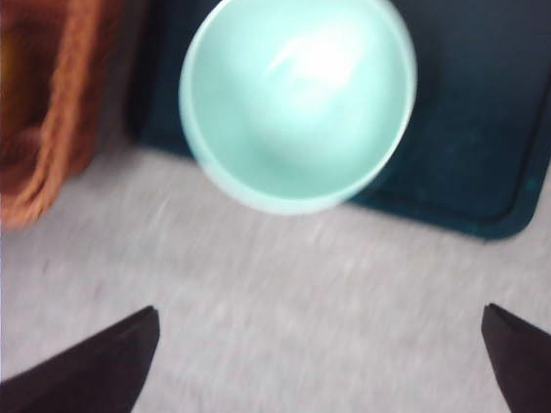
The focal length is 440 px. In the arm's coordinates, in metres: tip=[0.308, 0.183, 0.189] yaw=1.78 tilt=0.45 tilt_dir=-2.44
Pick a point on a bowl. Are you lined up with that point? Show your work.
Bowl: at (298, 77)
Spot straight below the gripper: (376, 266)
Offset right in the image ≈ -0.048 m
Offset up in the image ≈ 0.117 m
Image right, in the arm's axes = (cos(yaw), sin(yaw)) = (cos(1.78), sin(1.78)) = (-0.208, 0.978)
Image up, in the arm's axes = (-sin(yaw), cos(yaw)) = (-0.978, -0.208)
Move = offset right * image right + offset up * image up = -0.048 * (-0.208, 0.978) + 0.117 * (-0.978, -0.208) = (-0.104, -0.071) m
New position = tip + move = (0.308, 0.183) + (-0.104, -0.071) = (0.204, 0.112) m
Distance to move = sqrt((-0.104)^2 + (-0.071)^2) = 0.126 m
Lined up (within 0.02 m)? 0.126 >= 0.02, so no
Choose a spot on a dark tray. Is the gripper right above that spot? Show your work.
Dark tray: at (500, 43)
Spot straight below the gripper: (376, 266)
Offset right in the image ≈ 0.073 m
Offset up in the image ≈ 0.136 m
Image right, in the arm's axes = (cos(yaw), sin(yaw)) = (cos(1.78), sin(1.78)) = (-0.208, 0.978)
Image up, in the arm's axes = (-sin(yaw), cos(yaw)) = (-0.978, -0.208)
Move = offset right * image right + offset up * image up = 0.073 * (-0.208, 0.978) + 0.136 * (-0.978, -0.208) = (-0.148, 0.043) m
New position = tip + move = (0.308, 0.183) + (-0.148, 0.043) = (0.160, 0.226) m
Distance to move = sqrt((-0.148)^2 + 0.043^2) = 0.154 m
Lined up (within 0.02 m)? 0.154 >= 0.02, so no
